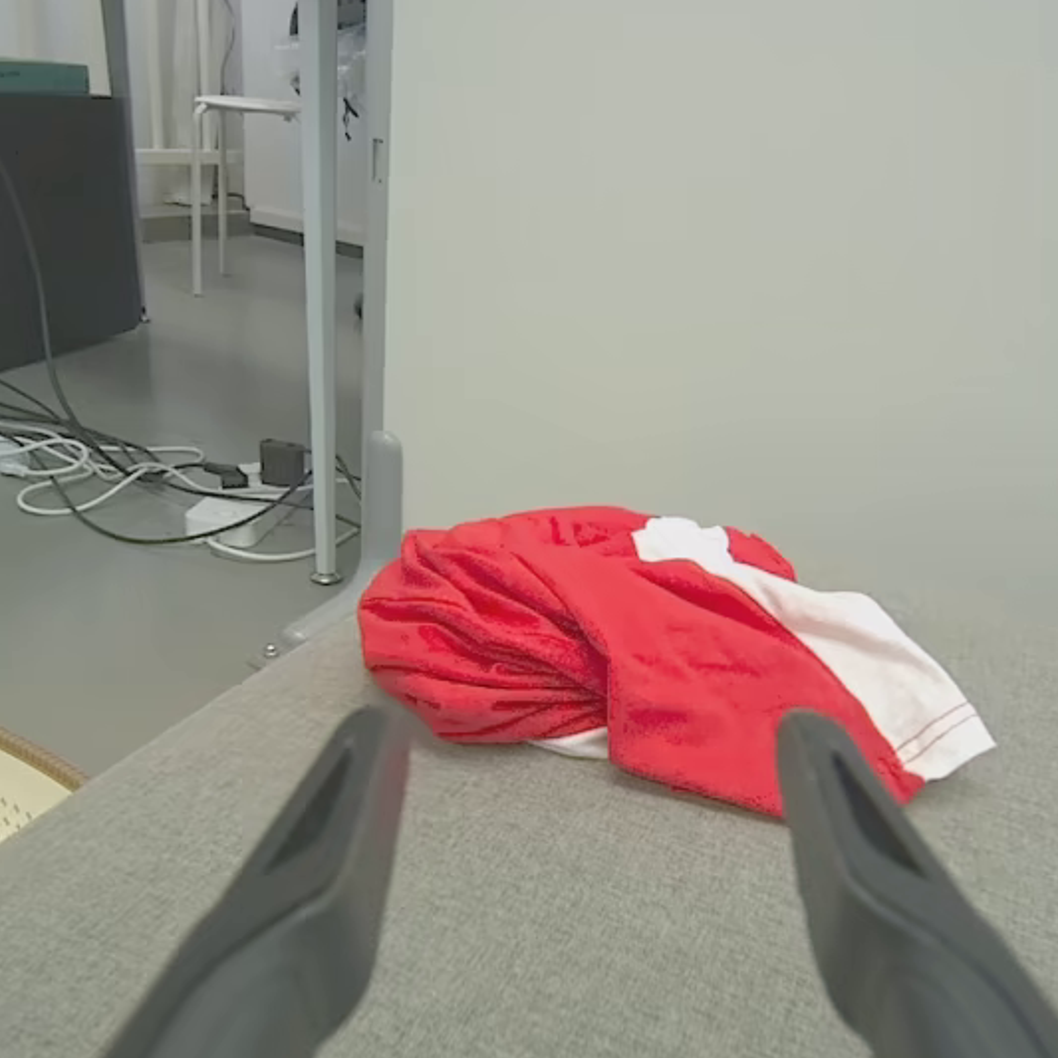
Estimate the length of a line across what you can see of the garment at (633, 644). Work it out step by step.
Physical size ≈ 22.1 cm
Edge pixels: (371, 583), (984, 726)
Size in the image = √((984 − 371)² + (726 − 583)²) = 629 px
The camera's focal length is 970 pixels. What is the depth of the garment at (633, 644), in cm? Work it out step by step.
Depth = focal length × physical size / size in the image = 970 × 22.1 / 629 = 34.1 cm
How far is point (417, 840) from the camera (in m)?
0.289
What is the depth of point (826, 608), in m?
0.353
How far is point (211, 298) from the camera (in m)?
2.329
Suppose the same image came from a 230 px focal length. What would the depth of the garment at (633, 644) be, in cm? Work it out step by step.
Depth = focal length × physical size / size in the image = 230 × 22.1 / 629 = 8.1 cm
